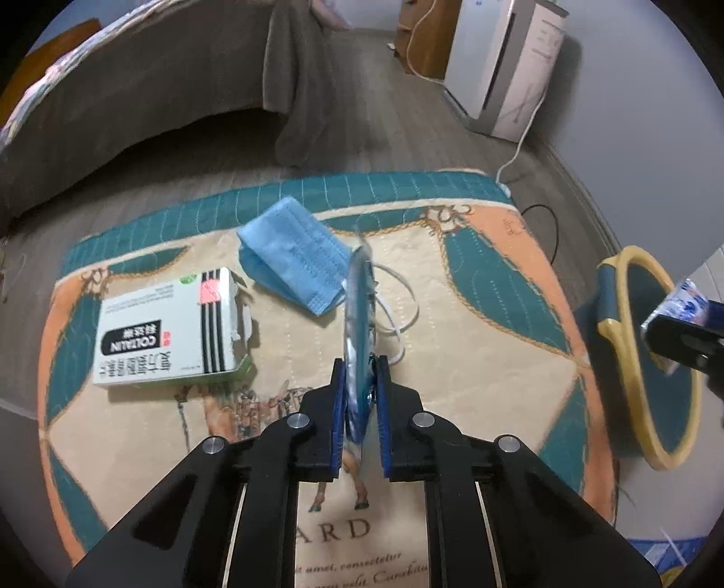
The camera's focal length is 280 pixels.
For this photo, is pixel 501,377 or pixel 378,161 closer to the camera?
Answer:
pixel 501,377
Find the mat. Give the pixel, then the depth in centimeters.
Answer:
475,325, 18.2 centimeters
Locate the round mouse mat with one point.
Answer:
This image doesn't seem to have a round mouse mat in it.
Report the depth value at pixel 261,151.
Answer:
roughly 63.7 centimeters
